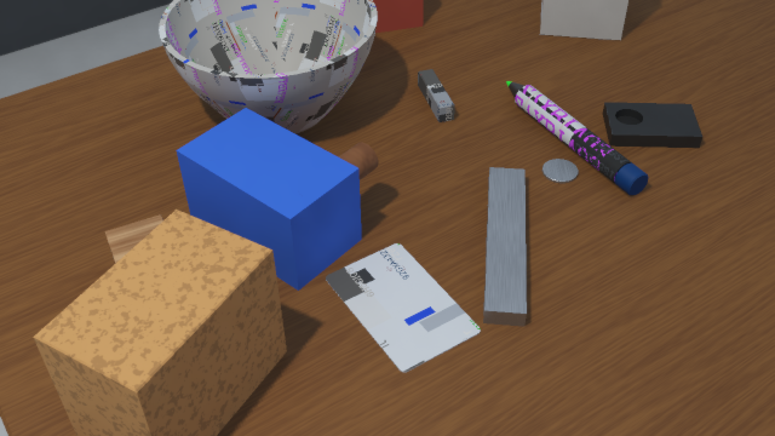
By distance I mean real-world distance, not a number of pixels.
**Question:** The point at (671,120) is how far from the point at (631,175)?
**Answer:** 8 centimetres.

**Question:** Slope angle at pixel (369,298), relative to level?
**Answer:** 0 degrees.

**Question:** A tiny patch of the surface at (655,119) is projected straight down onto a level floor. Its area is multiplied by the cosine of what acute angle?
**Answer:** 0 degrees.

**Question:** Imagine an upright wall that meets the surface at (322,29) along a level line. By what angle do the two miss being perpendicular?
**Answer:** 62 degrees.

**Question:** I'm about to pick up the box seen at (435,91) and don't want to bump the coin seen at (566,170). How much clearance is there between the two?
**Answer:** 8 centimetres.

